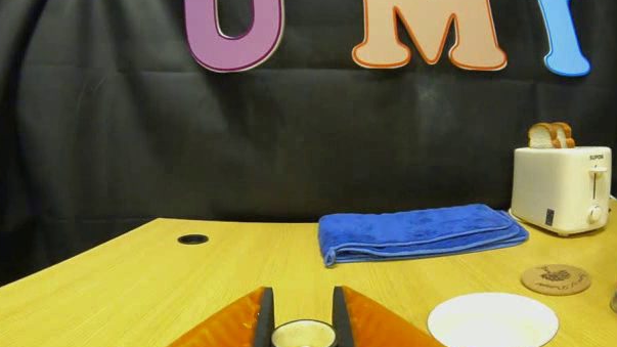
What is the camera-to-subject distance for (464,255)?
1.421 feet

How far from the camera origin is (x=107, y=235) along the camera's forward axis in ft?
2.023

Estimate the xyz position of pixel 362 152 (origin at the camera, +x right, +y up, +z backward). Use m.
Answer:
(0.107, 0.047, -0.639)

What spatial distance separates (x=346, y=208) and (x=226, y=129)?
0.307 meters

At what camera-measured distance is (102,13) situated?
541 mm

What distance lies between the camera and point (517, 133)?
23.75 inches

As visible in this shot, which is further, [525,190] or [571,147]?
[525,190]

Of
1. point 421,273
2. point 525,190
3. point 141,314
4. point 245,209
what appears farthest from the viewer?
point 245,209

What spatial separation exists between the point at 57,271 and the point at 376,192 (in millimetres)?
582

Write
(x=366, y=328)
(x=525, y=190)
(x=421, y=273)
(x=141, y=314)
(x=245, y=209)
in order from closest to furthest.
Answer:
(x=366, y=328) < (x=141, y=314) < (x=421, y=273) < (x=525, y=190) < (x=245, y=209)

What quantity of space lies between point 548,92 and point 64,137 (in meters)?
1.048

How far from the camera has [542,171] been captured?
0.477m

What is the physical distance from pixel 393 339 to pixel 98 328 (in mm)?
274

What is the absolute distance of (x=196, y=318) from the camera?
0.276 metres

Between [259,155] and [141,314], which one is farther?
[259,155]

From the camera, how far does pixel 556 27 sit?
53.9 centimetres

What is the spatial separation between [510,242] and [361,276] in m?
0.253

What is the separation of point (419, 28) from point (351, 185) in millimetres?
395

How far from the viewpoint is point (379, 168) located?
2.109 feet

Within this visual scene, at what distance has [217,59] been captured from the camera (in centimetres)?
61.2

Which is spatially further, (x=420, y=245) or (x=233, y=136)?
(x=233, y=136)

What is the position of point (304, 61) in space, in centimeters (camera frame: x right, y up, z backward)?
(-0.8, 25.1, -61.5)

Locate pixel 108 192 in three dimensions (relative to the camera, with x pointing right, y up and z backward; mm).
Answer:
(-434, -57, -621)
